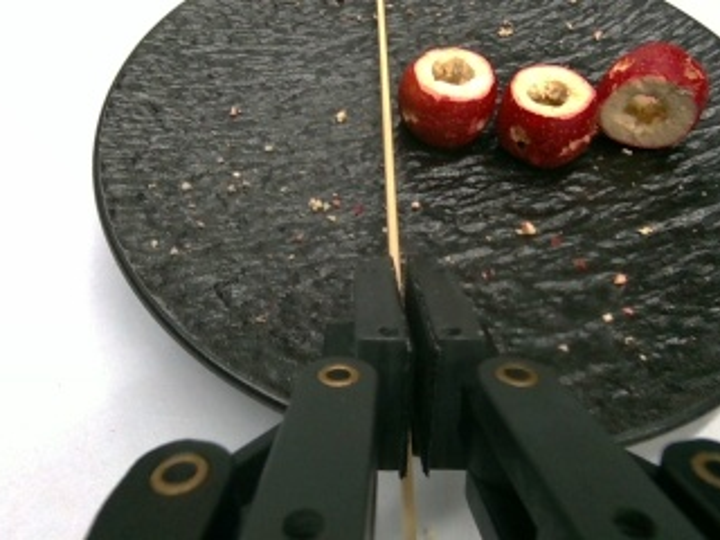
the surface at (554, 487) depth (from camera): 0.051 m
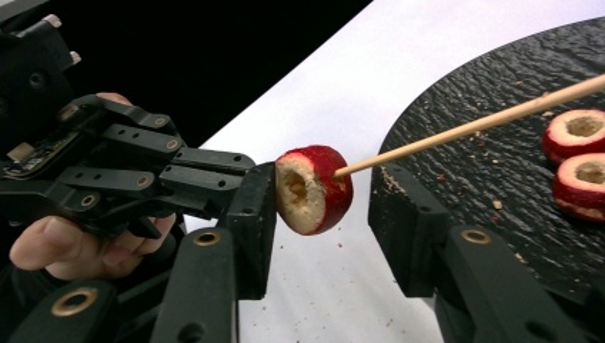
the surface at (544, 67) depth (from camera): 0.205 m
